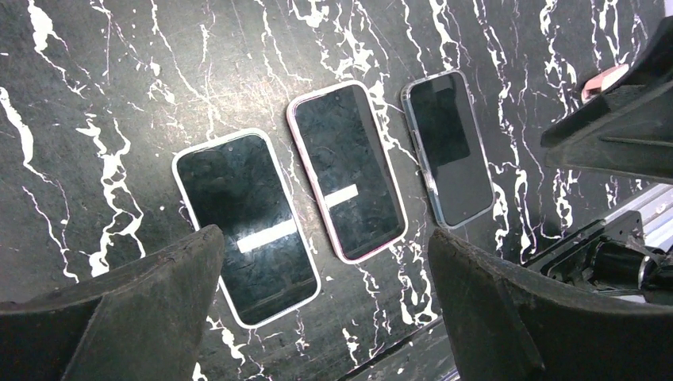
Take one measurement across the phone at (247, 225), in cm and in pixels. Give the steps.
Real size ≈ 15.0 cm
Edges: (214, 139), (282, 314)
Size in the image = √((282 − 214)² + (314 − 139)²) = 188 px
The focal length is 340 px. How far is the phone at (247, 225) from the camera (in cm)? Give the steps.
Distance from the camera = focal length × real size / size in the image = 340 × 15.0 / 188 = 27.1 cm
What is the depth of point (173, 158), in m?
0.254
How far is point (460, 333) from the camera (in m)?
0.114
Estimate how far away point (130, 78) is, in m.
0.240
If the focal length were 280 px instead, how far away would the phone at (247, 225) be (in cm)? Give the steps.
Distance from the camera = focal length × real size / size in the image = 280 × 15.0 / 188 = 22.3 cm
